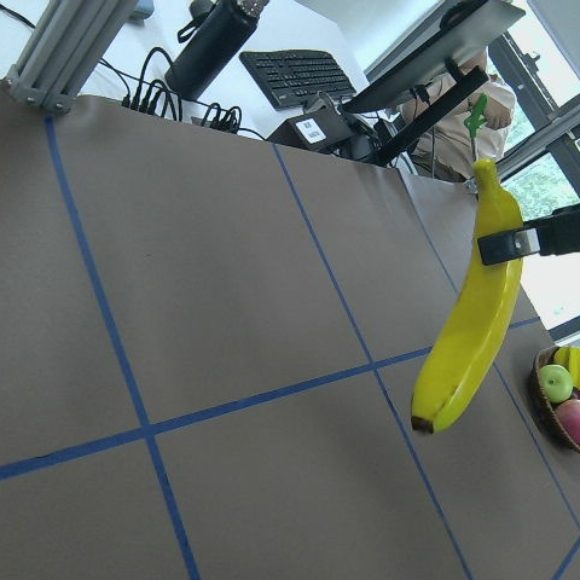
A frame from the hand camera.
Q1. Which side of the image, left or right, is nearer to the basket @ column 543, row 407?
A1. right

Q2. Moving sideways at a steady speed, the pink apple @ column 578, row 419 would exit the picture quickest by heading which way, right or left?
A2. right

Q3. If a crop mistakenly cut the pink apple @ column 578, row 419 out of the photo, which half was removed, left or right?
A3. right

